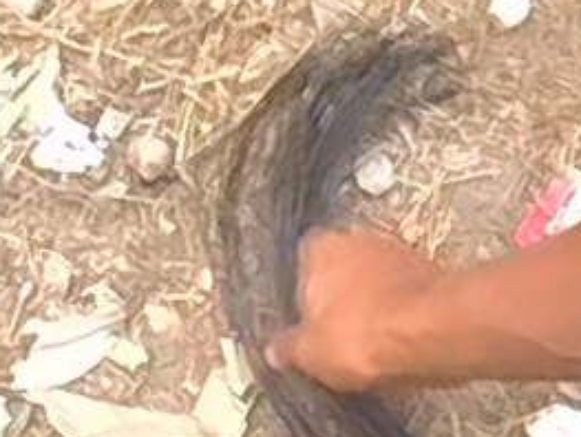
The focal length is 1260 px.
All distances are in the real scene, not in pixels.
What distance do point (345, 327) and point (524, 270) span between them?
0.436ft

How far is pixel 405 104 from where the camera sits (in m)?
0.84

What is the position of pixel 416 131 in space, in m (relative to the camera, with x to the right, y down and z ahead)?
(0.082, -0.057, 0.835)

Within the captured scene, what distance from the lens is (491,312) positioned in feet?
1.69

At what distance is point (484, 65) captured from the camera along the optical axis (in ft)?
2.81

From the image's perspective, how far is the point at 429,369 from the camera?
1.873 ft

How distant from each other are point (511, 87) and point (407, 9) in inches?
3.48

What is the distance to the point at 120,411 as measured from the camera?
731 millimetres

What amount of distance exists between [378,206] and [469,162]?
0.221 ft

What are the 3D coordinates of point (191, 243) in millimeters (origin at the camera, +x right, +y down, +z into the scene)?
(-62, 16, 788)

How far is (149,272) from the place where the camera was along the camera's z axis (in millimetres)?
780

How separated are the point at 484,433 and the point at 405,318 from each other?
219 mm

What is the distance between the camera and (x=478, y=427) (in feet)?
2.48

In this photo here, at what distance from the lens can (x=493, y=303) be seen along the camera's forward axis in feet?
1.67

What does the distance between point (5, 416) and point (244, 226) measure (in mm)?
184

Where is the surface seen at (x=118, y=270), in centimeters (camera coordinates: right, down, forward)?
(-10.7, 3.2, 77.8)

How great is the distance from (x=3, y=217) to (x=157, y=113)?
122 millimetres

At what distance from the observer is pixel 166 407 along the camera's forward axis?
75.1 centimetres

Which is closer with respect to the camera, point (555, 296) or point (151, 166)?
point (555, 296)
